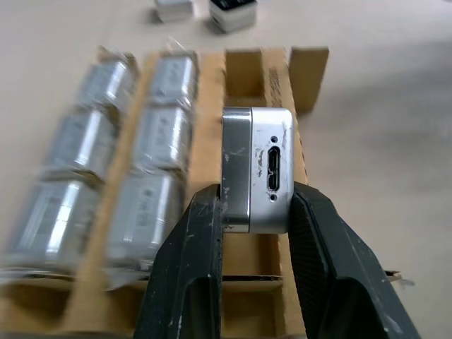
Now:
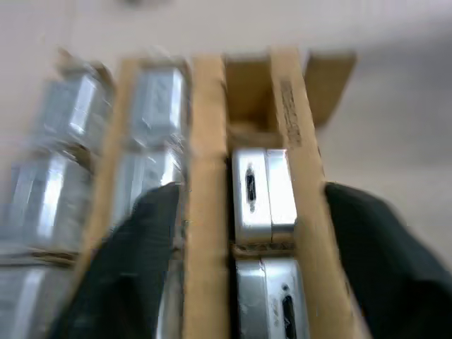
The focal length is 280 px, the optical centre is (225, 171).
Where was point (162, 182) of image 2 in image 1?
[173, 127]
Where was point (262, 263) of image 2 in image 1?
moved
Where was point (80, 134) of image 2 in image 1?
[113, 99]
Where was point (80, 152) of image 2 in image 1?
[112, 110]
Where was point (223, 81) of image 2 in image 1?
[224, 69]
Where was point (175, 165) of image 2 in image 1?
[183, 118]
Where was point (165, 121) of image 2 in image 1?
[177, 89]
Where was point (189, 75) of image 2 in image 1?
[198, 64]
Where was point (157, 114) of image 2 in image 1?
[171, 85]
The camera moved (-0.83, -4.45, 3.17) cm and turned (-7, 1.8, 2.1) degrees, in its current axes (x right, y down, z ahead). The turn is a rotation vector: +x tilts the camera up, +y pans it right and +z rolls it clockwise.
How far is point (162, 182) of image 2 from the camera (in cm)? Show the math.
Match in image 1: (173, 127)
Lens distortion: small
Corrected for the turn = (173, 127) rotated by (7, -1.8, -2.1) degrees = (160, 93)
Shift in y = 93 - 182 = -89 px
Pixels from centre = 93 - 171 = -78 px
Depth = (focal length · move down - pixels from centre · move ahead) / shift = (280 · (-4.45) - (-78) · 3.17) / (-89) = (-1246 - (-247.26)) / (-89) = -998.74 / (-89) = 11.2 cm
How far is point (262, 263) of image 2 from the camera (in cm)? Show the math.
Match in image 1: it moved, so can't triangulate
Estimated depth ≈ 9.4 cm
